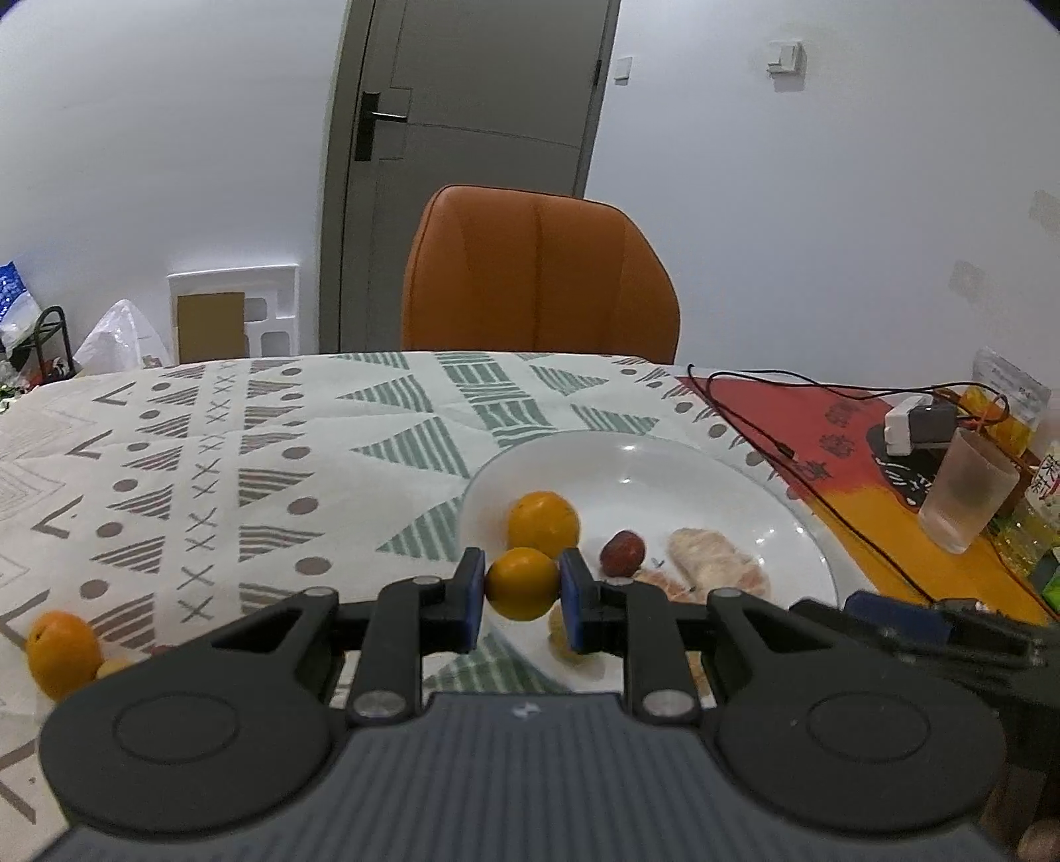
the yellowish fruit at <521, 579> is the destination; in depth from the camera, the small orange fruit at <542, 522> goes closer
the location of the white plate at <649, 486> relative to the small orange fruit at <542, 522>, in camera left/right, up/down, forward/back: 7 cm right, 1 cm up and 7 cm forward
